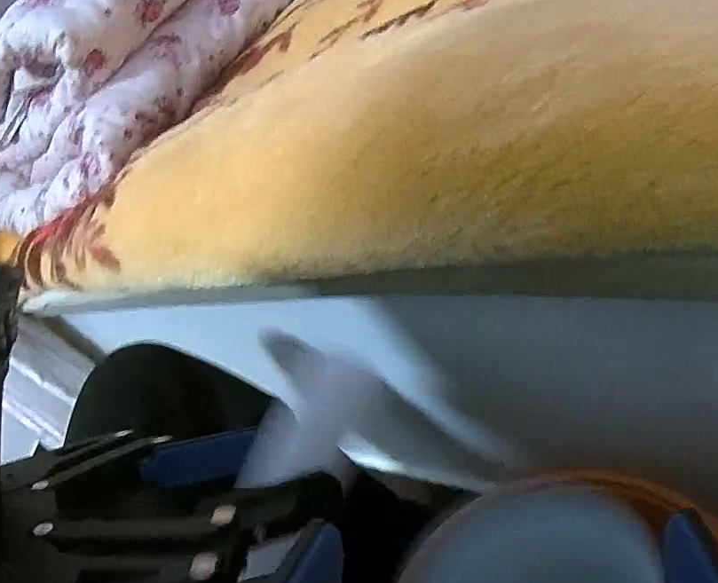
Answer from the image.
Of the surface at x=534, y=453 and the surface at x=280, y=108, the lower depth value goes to the surface at x=280, y=108.
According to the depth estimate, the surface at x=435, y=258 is 7.9 in from the camera.
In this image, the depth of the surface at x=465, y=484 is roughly 21.6 in.
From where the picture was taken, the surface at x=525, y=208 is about 6.4 in away.
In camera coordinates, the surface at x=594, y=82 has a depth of 5.6 in.
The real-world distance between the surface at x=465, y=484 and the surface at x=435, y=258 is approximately 16.5 in.
